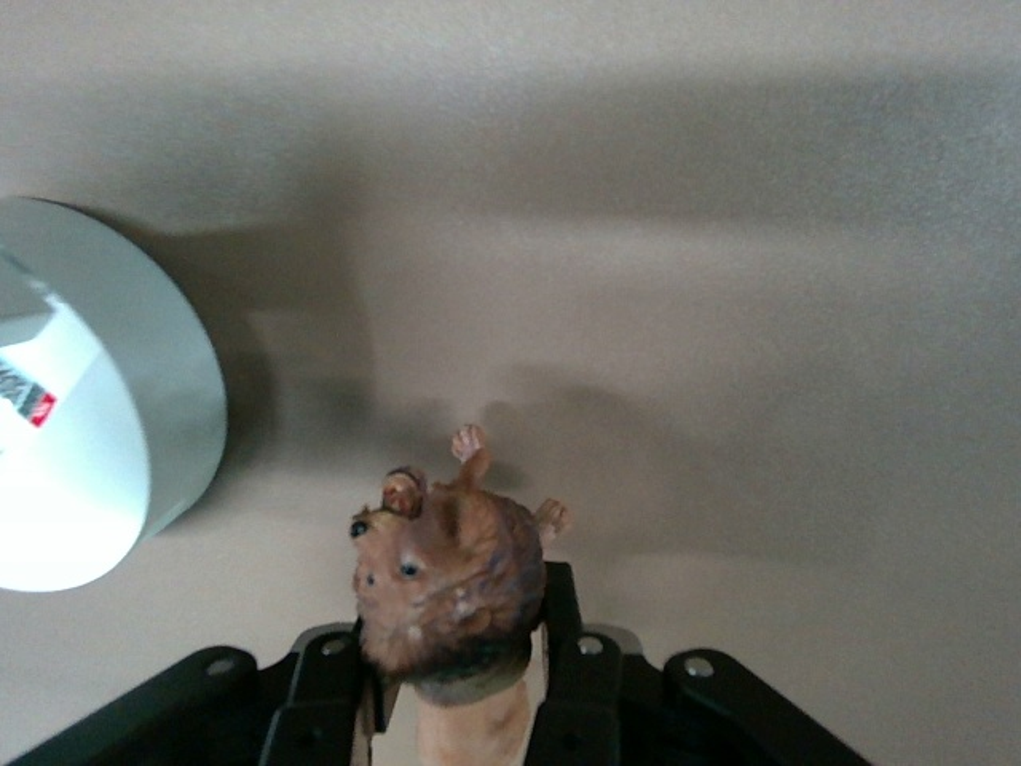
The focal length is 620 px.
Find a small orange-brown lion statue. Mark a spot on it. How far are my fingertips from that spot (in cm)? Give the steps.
Where the fingertips would meet: at (476, 623), depth ≈ 16.4 cm
Small orange-brown lion statue: at (445, 583), depth ≈ 10.4 cm
Ahead = object depth - fingertip depth = 10.4 - 16.4 = -6.0 cm
Right of the fingertips ≈ -0.1 cm
Down from the fingertips ≈ -3.0 cm
Distance = √(ahead² + right² + down²) = √((-6.0)² + (-0.1)² + (-3.0)²) = 6.7 cm
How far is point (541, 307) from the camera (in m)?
0.17
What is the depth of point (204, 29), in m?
0.16
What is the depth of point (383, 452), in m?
0.20
